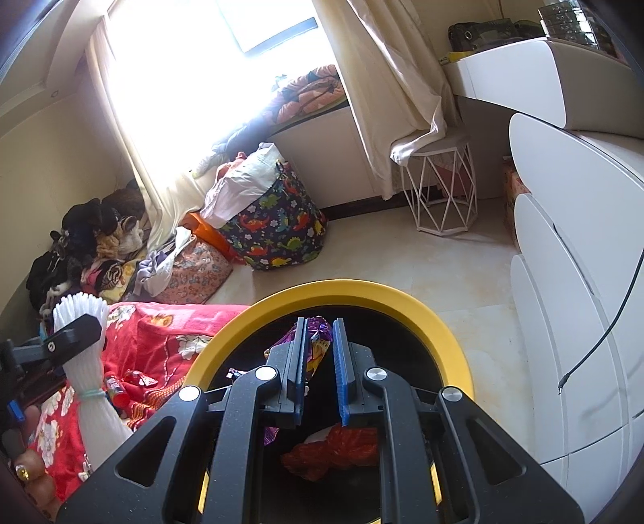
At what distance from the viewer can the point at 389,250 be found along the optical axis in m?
1.115

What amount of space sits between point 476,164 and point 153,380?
136.5cm

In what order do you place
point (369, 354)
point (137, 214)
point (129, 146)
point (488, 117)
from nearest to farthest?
point (369, 354) → point (488, 117) → point (129, 146) → point (137, 214)

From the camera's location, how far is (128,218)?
54.39 inches

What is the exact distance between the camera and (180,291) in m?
1.286

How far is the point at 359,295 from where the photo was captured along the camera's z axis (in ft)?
0.794

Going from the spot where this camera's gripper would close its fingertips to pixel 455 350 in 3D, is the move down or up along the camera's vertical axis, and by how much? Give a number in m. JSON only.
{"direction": "down", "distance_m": 0.027}

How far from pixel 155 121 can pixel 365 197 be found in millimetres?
1642

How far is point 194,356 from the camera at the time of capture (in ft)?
0.956

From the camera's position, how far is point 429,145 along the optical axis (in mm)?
794

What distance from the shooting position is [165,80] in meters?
1.287

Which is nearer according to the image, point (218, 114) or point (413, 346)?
point (413, 346)

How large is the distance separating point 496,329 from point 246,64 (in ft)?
6.339

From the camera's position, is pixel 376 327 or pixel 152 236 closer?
pixel 376 327

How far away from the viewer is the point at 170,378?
0.890 feet

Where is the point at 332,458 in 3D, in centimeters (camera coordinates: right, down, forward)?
(1.5, 24.4, 24.1)

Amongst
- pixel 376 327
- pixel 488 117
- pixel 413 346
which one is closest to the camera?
pixel 413 346

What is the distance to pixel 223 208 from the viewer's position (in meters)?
1.063

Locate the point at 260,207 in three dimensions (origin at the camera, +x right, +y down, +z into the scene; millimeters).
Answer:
(-273, -259, 1077)

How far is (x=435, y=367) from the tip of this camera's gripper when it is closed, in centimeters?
11.0

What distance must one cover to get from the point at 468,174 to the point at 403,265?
19.08 inches

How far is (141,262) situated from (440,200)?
1.804 meters

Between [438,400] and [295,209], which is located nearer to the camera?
[438,400]

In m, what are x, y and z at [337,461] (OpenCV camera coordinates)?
(0.022, 0.248, 0.238)

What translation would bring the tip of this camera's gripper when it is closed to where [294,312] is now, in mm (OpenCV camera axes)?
(-30, 18, 144)

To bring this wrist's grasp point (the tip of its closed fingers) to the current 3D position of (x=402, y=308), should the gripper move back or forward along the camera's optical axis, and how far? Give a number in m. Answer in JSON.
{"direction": "forward", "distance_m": 0.080}

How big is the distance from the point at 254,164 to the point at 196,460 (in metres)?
1.168
